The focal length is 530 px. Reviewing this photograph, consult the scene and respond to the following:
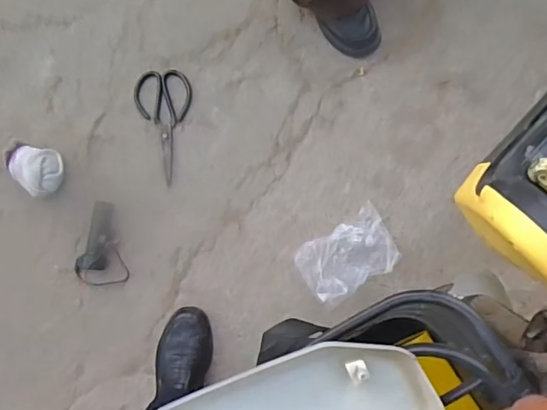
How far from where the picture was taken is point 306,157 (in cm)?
101.6

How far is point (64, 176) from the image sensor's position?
104.8 cm

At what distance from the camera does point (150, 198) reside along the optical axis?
3.404ft

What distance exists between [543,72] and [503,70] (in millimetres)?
69

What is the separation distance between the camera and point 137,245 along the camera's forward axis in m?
1.03

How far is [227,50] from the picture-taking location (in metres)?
1.04

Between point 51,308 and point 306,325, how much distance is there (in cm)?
71.6

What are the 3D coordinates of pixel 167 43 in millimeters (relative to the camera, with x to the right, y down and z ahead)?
(-210, -318, 1045)

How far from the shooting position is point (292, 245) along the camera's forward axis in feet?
3.32

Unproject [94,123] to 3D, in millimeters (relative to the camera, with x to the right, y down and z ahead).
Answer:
(-359, -164, 1061)

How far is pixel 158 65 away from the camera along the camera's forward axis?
1.04 metres

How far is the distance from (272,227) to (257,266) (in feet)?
0.27

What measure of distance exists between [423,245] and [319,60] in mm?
403

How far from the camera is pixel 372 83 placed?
3.322 feet

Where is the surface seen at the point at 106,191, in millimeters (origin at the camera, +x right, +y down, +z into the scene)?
(-332, -26, 1053)

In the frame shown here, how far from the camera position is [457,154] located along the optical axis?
0.98 metres

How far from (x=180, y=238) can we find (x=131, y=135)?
0.748ft

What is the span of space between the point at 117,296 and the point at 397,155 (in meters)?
0.60
